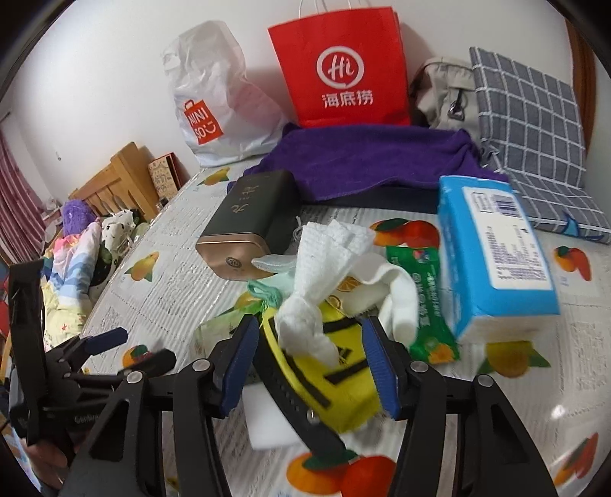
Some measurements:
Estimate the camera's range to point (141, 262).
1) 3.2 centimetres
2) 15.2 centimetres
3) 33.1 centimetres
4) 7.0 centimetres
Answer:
3
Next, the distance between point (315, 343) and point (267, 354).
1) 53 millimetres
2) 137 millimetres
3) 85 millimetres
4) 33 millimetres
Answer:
1
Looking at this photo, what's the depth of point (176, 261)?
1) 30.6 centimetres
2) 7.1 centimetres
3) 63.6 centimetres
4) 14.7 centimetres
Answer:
1
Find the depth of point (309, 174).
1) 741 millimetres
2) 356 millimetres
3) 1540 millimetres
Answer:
2
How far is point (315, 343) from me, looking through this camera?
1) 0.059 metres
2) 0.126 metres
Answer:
2
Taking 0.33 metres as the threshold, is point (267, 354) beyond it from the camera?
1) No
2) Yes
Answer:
1
